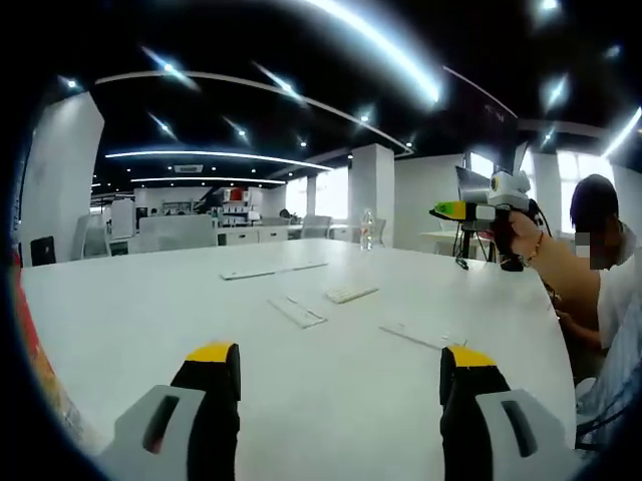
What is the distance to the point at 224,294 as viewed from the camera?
339 millimetres

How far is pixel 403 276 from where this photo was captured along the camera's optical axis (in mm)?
490

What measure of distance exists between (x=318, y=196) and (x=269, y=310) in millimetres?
5929

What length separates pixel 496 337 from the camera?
0.190m

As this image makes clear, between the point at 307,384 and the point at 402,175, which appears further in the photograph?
the point at 402,175

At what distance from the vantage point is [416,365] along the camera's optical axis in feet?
0.555

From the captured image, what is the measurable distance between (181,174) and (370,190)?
529.3 centimetres

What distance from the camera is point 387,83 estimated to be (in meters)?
2.194

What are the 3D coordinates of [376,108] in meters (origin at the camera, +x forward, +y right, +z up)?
(2.877, 0.664, 2.256)

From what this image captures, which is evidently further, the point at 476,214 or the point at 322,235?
the point at 322,235

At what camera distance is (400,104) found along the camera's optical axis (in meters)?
2.680

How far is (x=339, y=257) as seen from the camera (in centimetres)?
73.9

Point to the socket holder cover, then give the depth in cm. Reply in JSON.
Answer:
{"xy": [352, 295], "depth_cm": 36.0}

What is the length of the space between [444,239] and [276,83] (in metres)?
2.840

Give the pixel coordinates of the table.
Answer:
(150,320)

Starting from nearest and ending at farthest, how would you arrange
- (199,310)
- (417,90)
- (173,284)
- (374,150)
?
(199,310) → (173,284) → (417,90) → (374,150)

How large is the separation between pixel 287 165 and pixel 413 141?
3.642m

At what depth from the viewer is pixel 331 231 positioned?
9.892ft

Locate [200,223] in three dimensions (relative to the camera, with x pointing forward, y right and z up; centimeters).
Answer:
(99.1, -74.6, 12.8)
